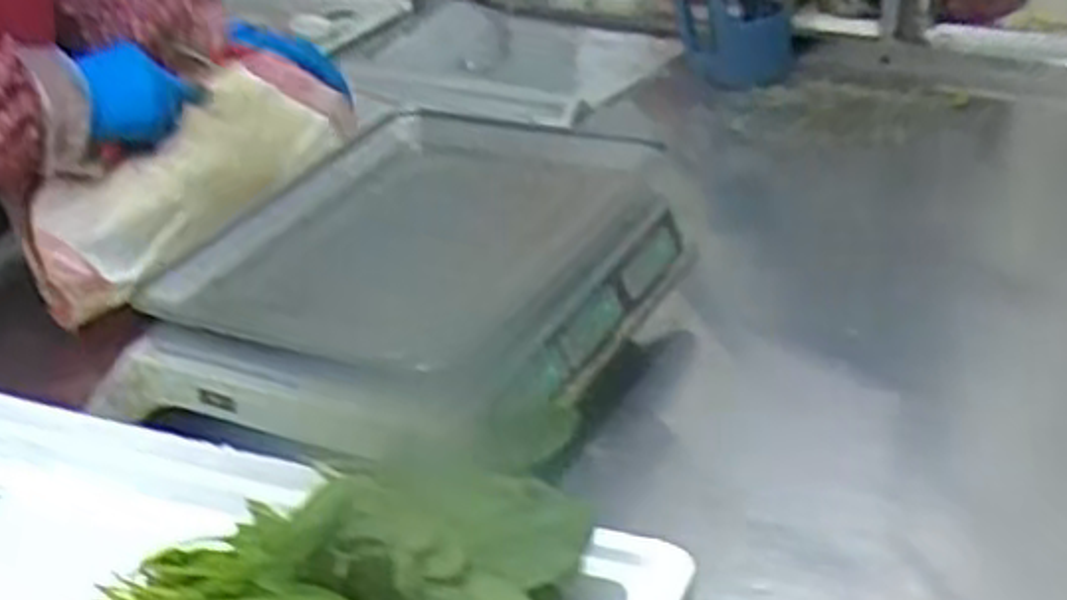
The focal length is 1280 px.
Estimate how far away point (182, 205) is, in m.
0.955
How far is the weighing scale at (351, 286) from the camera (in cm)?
82.4
